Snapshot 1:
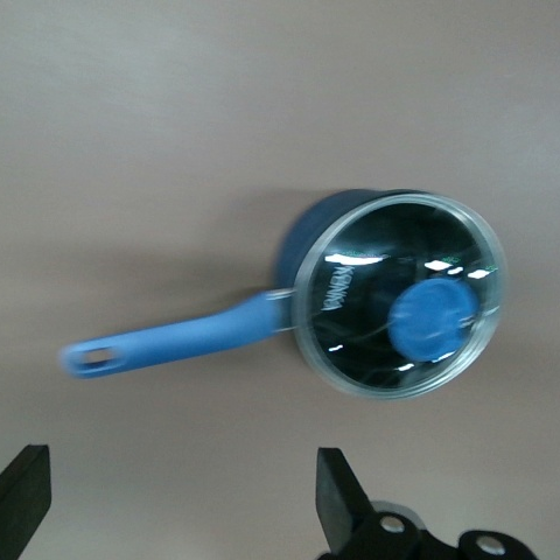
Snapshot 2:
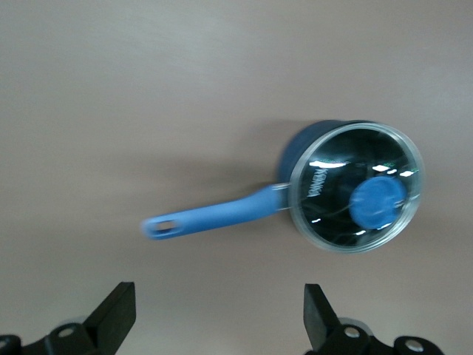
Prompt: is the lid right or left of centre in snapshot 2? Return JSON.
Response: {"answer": "right"}

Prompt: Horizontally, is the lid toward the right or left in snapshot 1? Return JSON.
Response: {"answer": "right"}

